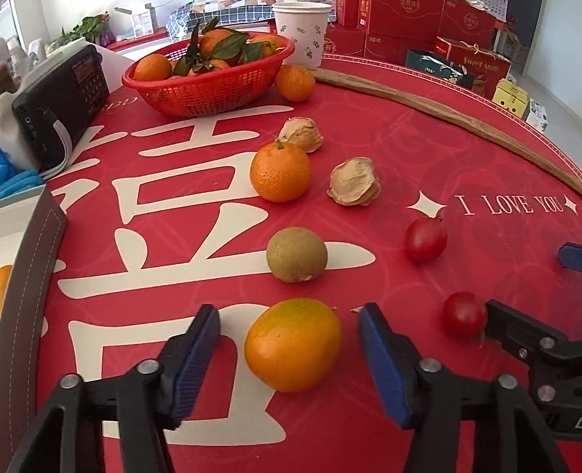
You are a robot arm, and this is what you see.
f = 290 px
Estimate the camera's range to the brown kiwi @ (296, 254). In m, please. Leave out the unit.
0.121
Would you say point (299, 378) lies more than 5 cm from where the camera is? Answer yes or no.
Yes.
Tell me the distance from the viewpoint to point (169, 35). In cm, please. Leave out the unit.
111.4
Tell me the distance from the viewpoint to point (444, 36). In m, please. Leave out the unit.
1.015
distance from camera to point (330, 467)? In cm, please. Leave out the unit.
8.5
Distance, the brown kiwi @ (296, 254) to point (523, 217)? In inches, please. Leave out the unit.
7.3
